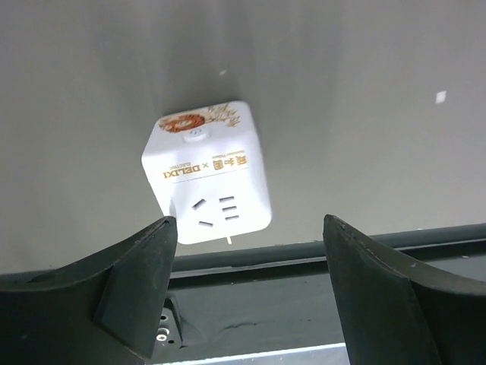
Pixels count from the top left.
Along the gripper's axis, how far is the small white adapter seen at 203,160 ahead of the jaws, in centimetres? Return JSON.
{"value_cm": 1.2}
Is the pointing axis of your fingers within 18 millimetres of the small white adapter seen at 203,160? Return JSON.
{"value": false}
